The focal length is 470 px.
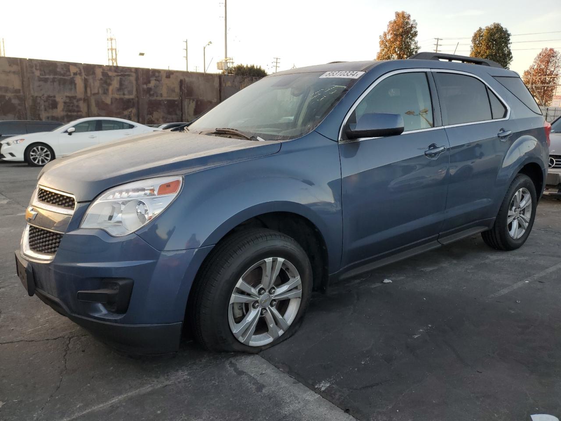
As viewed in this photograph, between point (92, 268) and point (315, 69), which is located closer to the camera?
point (92, 268)

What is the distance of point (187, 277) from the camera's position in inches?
94.5

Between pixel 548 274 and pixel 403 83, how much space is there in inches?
88.0

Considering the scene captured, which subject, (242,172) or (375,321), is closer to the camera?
(242,172)

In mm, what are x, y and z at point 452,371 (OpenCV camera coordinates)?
(962, 900, 2633)

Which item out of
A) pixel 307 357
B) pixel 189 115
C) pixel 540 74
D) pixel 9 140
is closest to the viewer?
pixel 307 357

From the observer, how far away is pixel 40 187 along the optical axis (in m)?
2.78

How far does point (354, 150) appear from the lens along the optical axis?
10.2ft

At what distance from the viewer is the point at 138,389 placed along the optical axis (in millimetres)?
2457

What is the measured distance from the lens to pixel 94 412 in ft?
7.43

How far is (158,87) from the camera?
2153 centimetres

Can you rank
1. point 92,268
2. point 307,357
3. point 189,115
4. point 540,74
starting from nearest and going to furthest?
point 92,268, point 307,357, point 189,115, point 540,74

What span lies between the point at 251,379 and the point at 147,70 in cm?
2074

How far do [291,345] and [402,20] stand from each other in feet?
146

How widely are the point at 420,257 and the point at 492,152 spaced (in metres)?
1.22

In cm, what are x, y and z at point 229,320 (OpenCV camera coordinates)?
(-29, 61, 262)

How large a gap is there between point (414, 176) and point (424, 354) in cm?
127

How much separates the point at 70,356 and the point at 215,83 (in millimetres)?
22151

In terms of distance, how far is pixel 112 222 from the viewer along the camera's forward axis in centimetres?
234

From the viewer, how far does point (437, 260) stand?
15.2 ft

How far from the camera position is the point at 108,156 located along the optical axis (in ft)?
9.32

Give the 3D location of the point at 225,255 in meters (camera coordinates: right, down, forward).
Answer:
(-0.30, 0.24, 2.54)

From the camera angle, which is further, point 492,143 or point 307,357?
point 492,143
